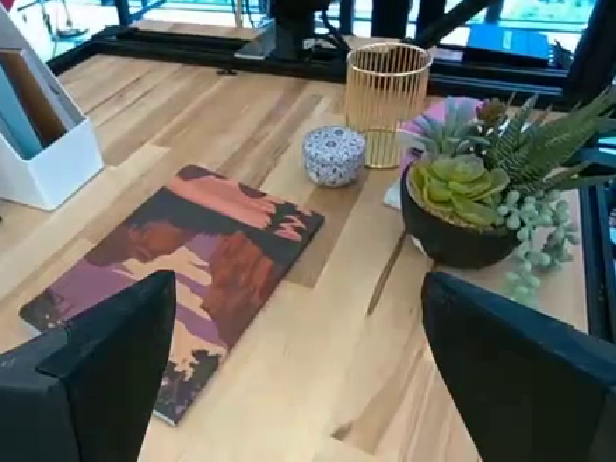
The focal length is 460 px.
forward gap from the jaw tips along the approach axis to the plant at pixel column 454, row 186	216 mm
the small speckled pot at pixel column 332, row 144 left/right of gripper	Right
the plant at pixel column 454, row 186 left/right of gripper	Right
